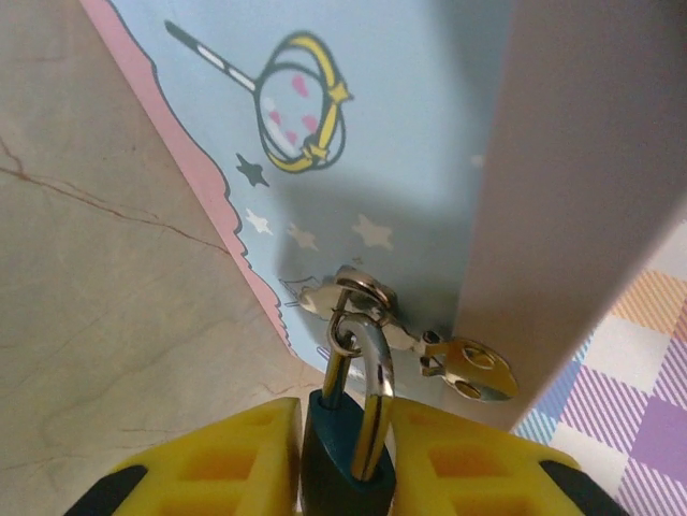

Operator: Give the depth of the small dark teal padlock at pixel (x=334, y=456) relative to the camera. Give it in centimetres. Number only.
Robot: 7.7
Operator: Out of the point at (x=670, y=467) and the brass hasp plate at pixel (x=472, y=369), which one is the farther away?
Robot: point at (x=670, y=467)
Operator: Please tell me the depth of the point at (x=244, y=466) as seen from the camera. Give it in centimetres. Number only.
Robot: 6.7
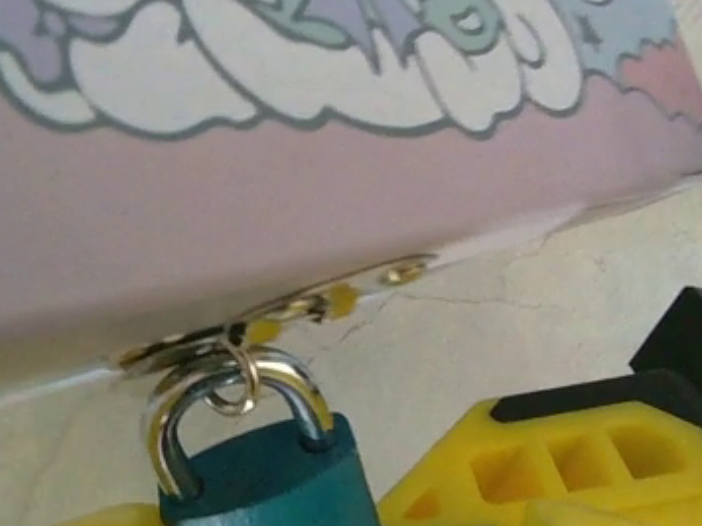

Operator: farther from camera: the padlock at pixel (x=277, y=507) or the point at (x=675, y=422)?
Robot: point at (x=675, y=422)
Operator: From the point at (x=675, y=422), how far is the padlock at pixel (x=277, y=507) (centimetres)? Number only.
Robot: 7.4
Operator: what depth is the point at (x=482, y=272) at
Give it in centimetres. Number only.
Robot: 27.2
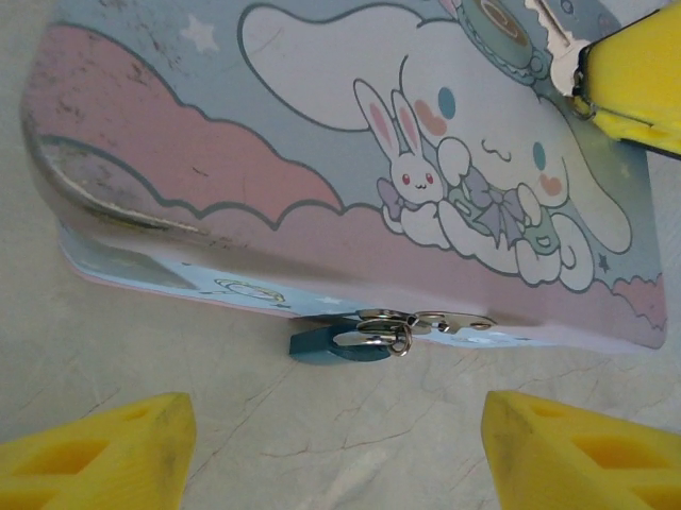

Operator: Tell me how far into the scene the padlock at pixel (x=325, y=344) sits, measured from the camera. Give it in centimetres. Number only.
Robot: 12.5
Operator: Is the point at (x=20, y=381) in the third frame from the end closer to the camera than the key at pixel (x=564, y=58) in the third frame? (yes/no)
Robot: Yes.
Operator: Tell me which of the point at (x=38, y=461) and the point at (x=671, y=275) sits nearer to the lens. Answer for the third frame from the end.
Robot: point at (x=38, y=461)
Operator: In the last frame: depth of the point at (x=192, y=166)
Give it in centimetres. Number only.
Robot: 6.1
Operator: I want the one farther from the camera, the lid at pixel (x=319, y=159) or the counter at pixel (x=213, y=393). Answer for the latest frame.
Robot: counter
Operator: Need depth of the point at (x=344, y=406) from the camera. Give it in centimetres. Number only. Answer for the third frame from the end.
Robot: 8.5
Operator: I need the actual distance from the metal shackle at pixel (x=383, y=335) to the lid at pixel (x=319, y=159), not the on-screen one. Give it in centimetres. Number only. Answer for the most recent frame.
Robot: 5.7
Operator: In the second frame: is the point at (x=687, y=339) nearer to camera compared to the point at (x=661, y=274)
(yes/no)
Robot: Yes.
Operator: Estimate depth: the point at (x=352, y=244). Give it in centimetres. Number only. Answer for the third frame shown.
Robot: 7.3
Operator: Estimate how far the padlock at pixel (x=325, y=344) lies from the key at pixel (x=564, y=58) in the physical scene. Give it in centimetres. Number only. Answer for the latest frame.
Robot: 10.3
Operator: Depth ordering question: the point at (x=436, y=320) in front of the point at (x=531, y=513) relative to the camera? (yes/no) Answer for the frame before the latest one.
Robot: No.
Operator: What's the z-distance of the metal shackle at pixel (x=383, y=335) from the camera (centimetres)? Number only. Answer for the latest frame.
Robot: 11.2
